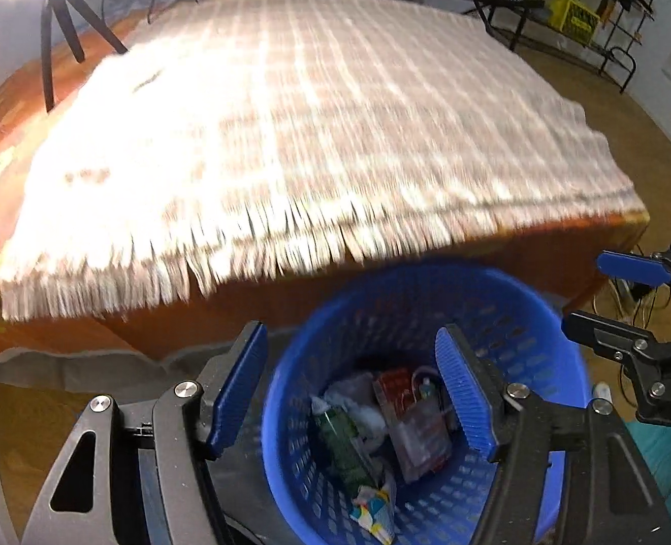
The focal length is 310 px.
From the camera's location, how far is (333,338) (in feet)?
0.780

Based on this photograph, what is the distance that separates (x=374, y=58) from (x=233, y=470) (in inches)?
20.44

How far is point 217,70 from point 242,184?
0.514 ft

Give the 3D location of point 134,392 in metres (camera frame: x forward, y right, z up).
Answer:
(0.335, -0.270, -0.166)

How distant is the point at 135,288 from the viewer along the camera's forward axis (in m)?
0.144

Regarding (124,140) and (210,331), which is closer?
(124,140)

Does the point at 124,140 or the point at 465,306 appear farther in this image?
the point at 465,306

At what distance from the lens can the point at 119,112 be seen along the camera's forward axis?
19.6 centimetres

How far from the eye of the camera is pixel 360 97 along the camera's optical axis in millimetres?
224

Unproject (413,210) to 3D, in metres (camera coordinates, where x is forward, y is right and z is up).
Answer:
(0.177, 0.046, 0.036)

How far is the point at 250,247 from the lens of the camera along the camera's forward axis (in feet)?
0.508

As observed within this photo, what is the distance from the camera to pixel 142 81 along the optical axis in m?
0.220

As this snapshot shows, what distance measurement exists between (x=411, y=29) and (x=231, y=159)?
36.4cm

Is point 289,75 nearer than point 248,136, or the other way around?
point 248,136

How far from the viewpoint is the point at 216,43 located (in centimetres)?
26.2

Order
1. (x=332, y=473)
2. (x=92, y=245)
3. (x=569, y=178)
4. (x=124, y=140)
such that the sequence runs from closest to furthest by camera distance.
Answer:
(x=92, y=245)
(x=124, y=140)
(x=569, y=178)
(x=332, y=473)

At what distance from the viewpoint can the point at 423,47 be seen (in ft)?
1.004

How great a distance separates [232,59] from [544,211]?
0.313 metres

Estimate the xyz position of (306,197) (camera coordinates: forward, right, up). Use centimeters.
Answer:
(17.3, -1.7, 4.2)

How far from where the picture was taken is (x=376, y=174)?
0.187 meters

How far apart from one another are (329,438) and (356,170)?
0.248 metres

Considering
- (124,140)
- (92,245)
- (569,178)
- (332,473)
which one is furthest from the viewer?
(332,473)

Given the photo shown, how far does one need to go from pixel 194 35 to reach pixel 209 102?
0.189m
